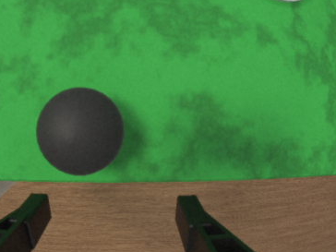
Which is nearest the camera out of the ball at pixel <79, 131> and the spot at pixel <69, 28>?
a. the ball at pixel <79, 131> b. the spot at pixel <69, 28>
a.
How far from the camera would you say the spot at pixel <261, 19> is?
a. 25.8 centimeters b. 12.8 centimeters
b.
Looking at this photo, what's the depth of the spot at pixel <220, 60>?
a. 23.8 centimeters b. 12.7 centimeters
b.
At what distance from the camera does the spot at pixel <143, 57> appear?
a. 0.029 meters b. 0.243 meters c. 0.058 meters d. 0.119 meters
d.
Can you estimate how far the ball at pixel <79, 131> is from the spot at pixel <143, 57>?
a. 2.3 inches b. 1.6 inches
a.
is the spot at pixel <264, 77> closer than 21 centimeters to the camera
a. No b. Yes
b.
